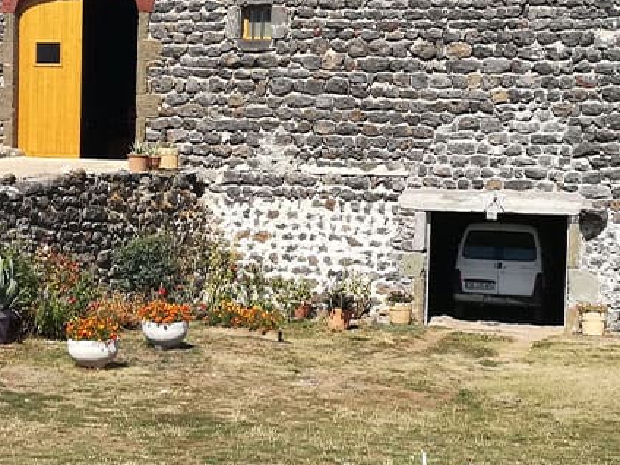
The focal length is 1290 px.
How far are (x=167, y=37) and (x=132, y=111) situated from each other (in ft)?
14.8

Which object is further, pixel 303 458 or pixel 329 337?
pixel 329 337

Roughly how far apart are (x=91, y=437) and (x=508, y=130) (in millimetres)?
7810

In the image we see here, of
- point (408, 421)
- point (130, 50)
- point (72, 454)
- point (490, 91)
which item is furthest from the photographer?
point (130, 50)

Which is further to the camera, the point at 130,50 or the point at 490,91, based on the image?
the point at 130,50

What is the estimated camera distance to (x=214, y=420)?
10.1 meters

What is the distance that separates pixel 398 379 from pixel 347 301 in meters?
3.55

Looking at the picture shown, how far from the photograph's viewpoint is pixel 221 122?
16635 millimetres

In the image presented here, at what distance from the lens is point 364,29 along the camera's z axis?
16.0m

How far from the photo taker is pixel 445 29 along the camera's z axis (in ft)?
51.4

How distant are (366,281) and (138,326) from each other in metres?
3.16

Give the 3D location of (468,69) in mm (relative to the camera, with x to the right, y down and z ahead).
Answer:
(1919, -1975, 15605)

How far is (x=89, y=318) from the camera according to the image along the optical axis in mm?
12638

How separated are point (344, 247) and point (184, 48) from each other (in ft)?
11.0

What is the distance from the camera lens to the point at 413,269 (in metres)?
15.9

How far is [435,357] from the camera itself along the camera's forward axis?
1373 cm

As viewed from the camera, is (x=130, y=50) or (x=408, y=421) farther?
(x=130, y=50)

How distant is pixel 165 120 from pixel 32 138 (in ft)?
6.86

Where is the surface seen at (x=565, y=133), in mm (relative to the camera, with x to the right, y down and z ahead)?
(3018, -1169, 15289)

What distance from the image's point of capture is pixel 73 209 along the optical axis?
48.6 ft

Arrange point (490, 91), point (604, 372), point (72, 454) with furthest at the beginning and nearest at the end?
point (490, 91)
point (604, 372)
point (72, 454)

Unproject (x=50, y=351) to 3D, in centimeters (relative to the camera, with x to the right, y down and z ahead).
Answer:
(-256, 118, 1264)

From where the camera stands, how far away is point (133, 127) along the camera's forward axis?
20.9 metres
